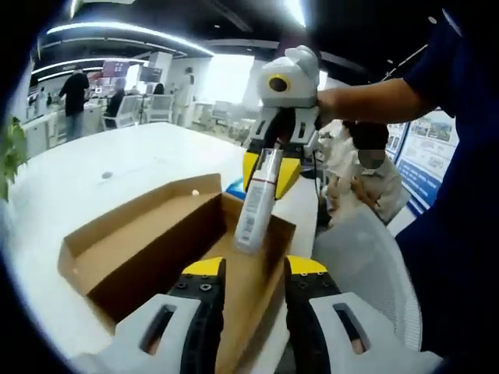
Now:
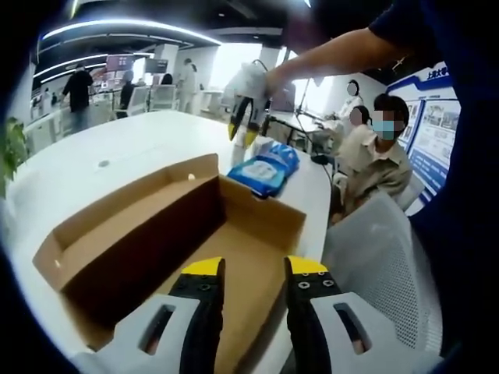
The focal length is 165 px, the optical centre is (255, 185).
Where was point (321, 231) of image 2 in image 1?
[309, 241]
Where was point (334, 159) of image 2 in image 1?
[322, 172]
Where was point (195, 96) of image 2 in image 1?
[187, 107]
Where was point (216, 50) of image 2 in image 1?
[209, 61]
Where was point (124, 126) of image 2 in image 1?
[124, 137]
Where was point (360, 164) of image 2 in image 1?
[348, 176]
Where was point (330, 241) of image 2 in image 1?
[318, 249]
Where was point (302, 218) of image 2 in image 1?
[292, 229]
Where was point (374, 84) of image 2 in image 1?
hidden
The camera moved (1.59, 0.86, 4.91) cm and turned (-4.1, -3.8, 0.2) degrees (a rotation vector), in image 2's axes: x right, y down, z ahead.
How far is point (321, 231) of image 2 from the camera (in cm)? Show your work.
Same point in image 1: (309, 241)
Lens distortion: too large to triangulate
Depth by eye ≈ 33.9 cm
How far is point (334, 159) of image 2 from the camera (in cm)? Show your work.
Same point in image 1: (322, 172)
Lens distortion: too large to triangulate
Depth by eye ≈ 159.9 cm
